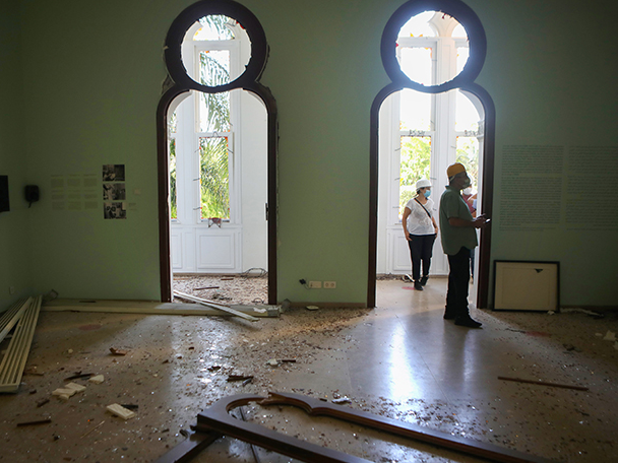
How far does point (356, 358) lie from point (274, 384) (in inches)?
31.9

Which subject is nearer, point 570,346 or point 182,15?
point 570,346

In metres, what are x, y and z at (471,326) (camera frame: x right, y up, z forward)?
(1.67, -0.98, 4.53)

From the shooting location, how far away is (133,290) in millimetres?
5254

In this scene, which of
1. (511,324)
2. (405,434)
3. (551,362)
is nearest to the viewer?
(405,434)

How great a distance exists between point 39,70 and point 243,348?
4.08 m

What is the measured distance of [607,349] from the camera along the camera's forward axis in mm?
3939

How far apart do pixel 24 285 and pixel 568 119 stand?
6.57 meters

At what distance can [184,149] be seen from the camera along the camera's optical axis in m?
6.94

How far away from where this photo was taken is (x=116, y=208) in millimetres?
5173

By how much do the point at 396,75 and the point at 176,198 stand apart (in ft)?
13.1

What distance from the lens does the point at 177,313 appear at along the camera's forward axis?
4.89 metres

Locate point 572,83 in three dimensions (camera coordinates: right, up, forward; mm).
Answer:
(2942, 1650, 4882)

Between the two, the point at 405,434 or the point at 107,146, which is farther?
the point at 107,146

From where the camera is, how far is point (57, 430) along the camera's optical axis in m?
2.60

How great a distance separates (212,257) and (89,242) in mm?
2209

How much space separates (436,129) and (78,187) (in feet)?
16.8

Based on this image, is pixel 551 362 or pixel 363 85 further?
pixel 363 85

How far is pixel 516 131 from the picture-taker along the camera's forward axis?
16.2 feet

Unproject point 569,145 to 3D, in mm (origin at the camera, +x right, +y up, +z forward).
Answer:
(2933, 966, 4932)

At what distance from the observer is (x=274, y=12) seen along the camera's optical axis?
487 cm

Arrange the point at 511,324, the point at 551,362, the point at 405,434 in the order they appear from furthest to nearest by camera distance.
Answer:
1. the point at 511,324
2. the point at 551,362
3. the point at 405,434

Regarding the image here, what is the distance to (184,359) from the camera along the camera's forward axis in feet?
11.9
